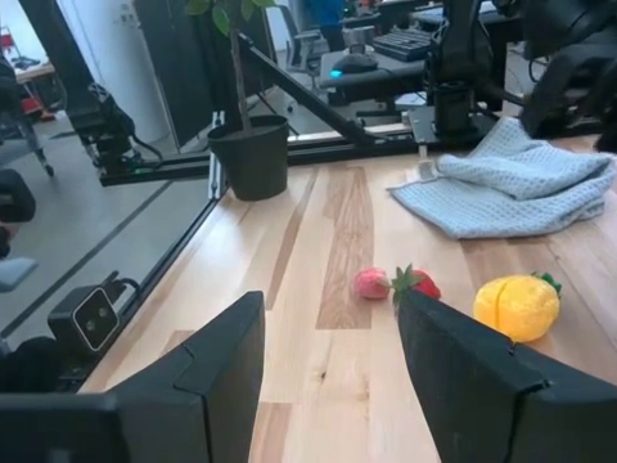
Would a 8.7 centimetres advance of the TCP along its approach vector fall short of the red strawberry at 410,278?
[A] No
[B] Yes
[B]
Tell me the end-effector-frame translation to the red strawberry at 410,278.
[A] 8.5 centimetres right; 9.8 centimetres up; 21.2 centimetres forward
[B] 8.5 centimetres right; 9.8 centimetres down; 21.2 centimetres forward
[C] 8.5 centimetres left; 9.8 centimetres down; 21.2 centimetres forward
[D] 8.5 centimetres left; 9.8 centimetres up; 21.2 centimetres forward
[B]
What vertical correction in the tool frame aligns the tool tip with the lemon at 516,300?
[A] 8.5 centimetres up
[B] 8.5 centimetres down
[B]
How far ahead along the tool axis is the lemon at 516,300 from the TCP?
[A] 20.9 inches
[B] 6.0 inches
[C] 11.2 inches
[B]
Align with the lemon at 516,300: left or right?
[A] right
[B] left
[A]
